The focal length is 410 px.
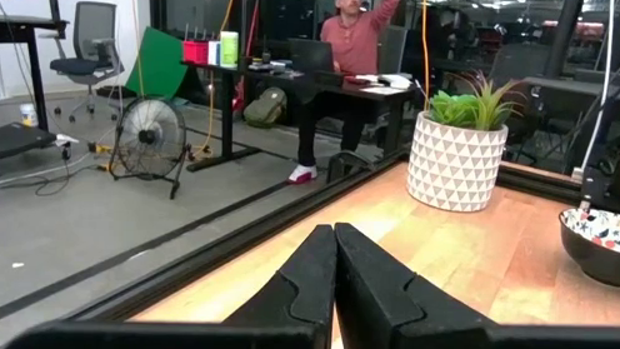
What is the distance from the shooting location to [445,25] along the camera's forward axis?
326.4 centimetres

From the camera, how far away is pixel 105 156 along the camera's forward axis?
2920mm

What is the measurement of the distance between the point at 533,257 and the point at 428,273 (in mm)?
156

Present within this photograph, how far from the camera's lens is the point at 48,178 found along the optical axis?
2513 mm

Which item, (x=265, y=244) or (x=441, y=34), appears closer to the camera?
(x=265, y=244)

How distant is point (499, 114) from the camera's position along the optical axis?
0.59 meters

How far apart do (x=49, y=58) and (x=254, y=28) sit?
5.990 ft

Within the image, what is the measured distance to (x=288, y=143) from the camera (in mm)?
3552

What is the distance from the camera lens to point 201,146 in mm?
3283

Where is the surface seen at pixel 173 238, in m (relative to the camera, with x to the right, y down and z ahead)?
(-0.684, 0.318, 1.994)

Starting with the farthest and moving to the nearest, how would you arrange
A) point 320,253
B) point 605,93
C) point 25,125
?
1. point 25,125
2. point 605,93
3. point 320,253

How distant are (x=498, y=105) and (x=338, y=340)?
424 mm

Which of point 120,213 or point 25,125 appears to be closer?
point 120,213

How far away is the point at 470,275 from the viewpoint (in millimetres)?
453

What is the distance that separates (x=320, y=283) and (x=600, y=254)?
47.2 cm

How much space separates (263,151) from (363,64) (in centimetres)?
133.1

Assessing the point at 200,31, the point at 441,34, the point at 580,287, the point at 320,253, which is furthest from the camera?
the point at 200,31

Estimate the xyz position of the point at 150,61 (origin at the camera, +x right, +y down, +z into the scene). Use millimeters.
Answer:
(-1415, -996, 3521)

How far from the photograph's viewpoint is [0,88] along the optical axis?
3.49 meters

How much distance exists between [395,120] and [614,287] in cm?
177.7

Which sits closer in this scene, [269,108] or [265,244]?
[265,244]

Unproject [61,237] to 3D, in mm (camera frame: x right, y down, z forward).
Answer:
(-1202, 303, 1909)

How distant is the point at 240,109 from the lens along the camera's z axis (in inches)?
141.38
